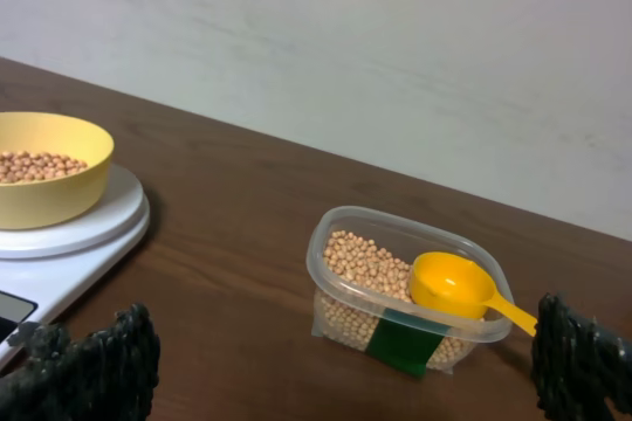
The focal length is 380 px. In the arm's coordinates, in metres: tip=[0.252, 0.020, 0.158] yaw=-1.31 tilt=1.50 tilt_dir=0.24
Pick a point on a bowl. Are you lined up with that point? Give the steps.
Bowl: at (39, 204)
Spot straight below the gripper: below the image
Gap right in the image ≈ -0.185 m
Gap up in the image ≈ 0.152 m
Image right, in the arm's axes = (cos(yaw), sin(yaw)) = (cos(-1.31), sin(-1.31)) = (0.258, -0.966)
Image up, in the arm's axes = (-sin(yaw), cos(yaw)) = (0.966, 0.258)
Move = gap right × image right + gap up × image up = -0.185 × (0.258, -0.966) + 0.152 × (0.966, 0.258) = (0.099, 0.218) m
Goal = tip + move = (0.252, 0.020) + (0.099, 0.218) = (0.351, 0.238) m
Length of the move = √(0.099² + 0.218²) = 0.239 m
Lined up (within 0.02 m)? 0.239 ≥ 0.02, so no
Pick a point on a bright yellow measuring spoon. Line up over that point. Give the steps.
Bright yellow measuring spoon: at (452, 285)
Spot straight below the gripper: below the image
Gap right in the image ≈ 0.113 m
Gap up in the image ≈ 0.167 m
Image right, in the arm's axes = (cos(yaw), sin(yaw)) = (cos(-1.31), sin(-1.31)) = (0.258, -0.966)
Image up, in the arm's axes = (-sin(yaw), cos(yaw)) = (0.966, 0.258)
Move = gap right × image right + gap up × image up = 0.113 × (0.258, -0.966) + 0.167 × (0.966, 0.258) = (0.190, -0.066) m
Goal = tip + move = (0.252, 0.020) + (0.190, -0.066) = (0.442, -0.046) m
Length of the move = √(0.190² + (-0.066)²) = 0.201 m
Lined up before moving (within 0.02 m)? 0.201 ≥ 0.02, so no
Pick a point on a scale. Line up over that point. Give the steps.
Scale: at (33, 267)
Spot straight below the gripper: below the image
Gap right in the image ≈ -0.193 m
Gap up in the image ≈ 0.148 m
Image right, in the arm's axes = (cos(yaw), sin(yaw)) = (cos(-1.31), sin(-1.31)) = (0.258, -0.966)
Image up, in the arm's axes = (-sin(yaw), cos(yaw)) = (0.966, 0.258)
Move = gap right × image right + gap up × image up = -0.193 × (0.258, -0.966) + 0.148 × (0.966, 0.258) = (0.093, 0.225) m
Goal = tip + move = (0.252, 0.020) + (0.093, 0.225) = (0.345, 0.245) m
Length of the move = √(0.093² + 0.225²) = 0.243 m
Lined up before moving (within 0.02 m)? 0.243 ≥ 0.02, so no
